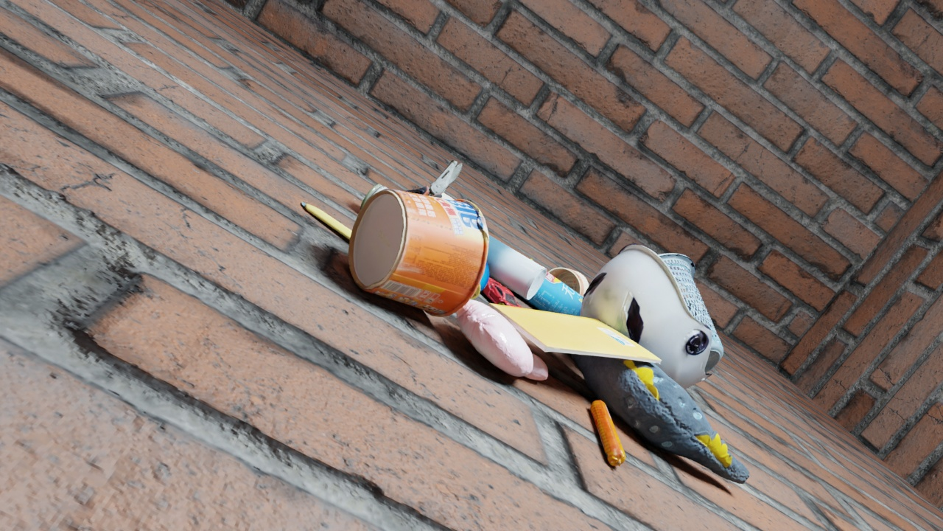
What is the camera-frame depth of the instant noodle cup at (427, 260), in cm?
80.7
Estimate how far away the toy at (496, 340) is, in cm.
84.3
